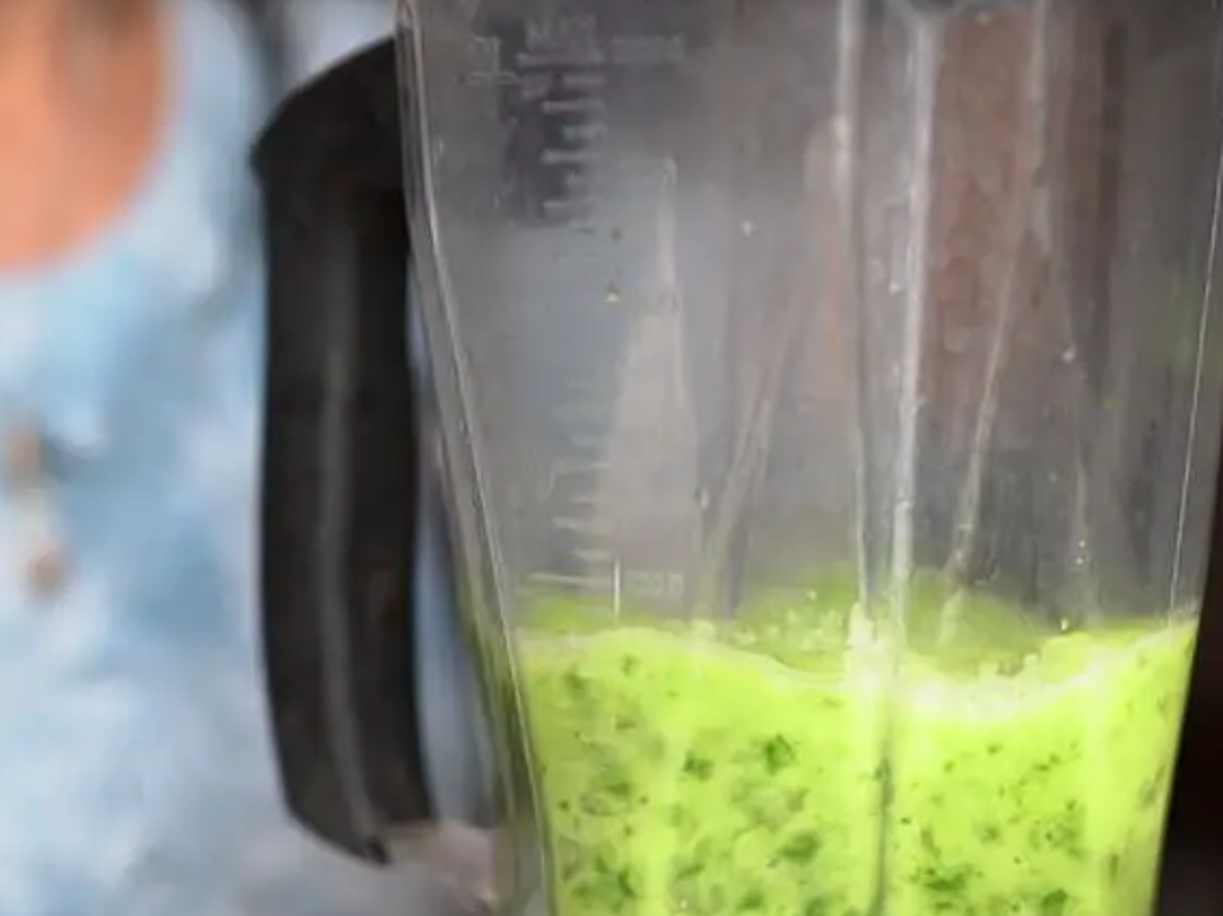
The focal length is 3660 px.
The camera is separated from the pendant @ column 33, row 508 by 86.8 cm.
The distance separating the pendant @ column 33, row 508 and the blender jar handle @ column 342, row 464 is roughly 12.2 cm.
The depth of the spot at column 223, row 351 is 89.2 cm.
